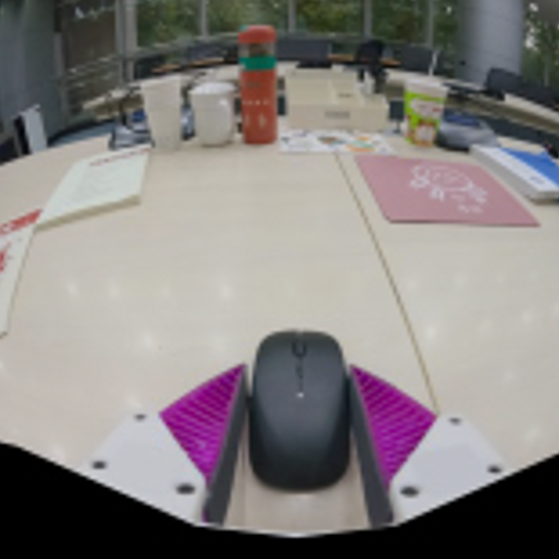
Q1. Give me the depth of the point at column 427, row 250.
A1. 30.4cm

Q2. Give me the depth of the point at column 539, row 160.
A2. 49.3cm

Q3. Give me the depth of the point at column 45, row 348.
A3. 21.8cm

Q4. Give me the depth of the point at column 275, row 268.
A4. 29.2cm

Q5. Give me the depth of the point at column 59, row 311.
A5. 25.0cm

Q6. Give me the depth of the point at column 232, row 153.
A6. 51.4cm

